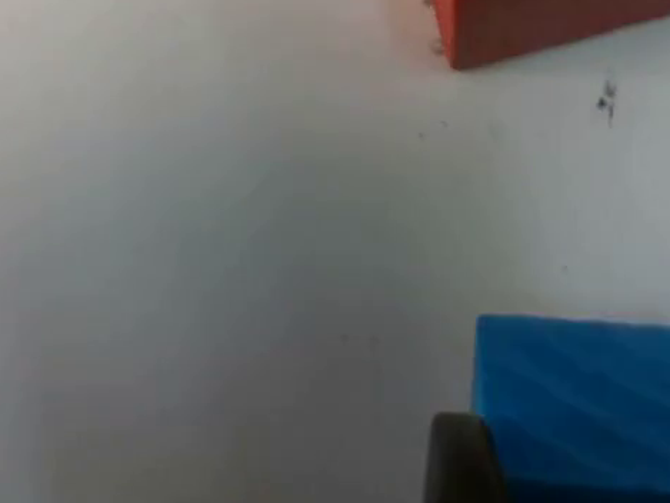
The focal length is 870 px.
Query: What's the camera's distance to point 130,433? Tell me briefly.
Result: It's 8.3 inches away.
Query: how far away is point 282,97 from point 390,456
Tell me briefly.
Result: Close to 3.5 inches.
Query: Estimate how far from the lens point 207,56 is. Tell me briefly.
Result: Roughly 8.4 inches from the viewpoint.
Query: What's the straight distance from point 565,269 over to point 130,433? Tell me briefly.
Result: I'd say 4.3 inches.
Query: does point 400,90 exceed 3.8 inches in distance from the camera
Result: Yes.
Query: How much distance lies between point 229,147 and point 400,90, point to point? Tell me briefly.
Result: Around 1.7 inches, point to point.
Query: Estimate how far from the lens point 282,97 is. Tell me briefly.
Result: Looks like 8.3 inches.
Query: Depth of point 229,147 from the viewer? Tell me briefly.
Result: I'd say 8.3 inches.
